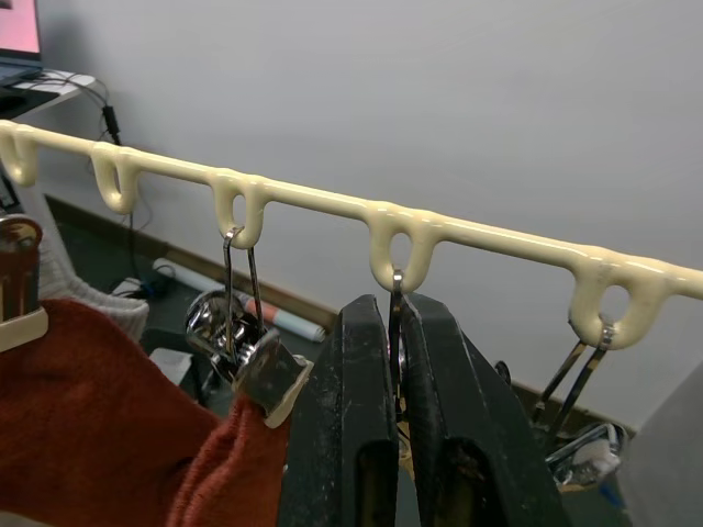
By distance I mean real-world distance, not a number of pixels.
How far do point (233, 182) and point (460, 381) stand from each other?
9.3cm

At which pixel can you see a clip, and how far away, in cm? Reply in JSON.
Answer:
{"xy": [395, 312], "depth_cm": 9.9}

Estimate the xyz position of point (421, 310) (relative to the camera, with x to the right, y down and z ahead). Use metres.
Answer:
(0.014, 0.010, 0.087)

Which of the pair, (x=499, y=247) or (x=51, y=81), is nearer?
(x=499, y=247)

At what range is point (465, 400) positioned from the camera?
0.211ft

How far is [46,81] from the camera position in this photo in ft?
2.950

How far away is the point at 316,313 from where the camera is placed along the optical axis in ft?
3.331

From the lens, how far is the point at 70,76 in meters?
0.908

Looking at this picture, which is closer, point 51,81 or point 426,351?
point 426,351

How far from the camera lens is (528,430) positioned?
0.205 ft

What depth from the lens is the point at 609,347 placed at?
0.109 metres

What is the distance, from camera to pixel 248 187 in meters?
0.129

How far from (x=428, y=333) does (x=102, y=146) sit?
13.2 cm

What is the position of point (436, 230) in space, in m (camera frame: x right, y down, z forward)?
(0.021, -0.008, 0.110)

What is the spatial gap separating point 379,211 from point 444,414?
6.2cm

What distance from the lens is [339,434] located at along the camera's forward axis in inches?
2.40
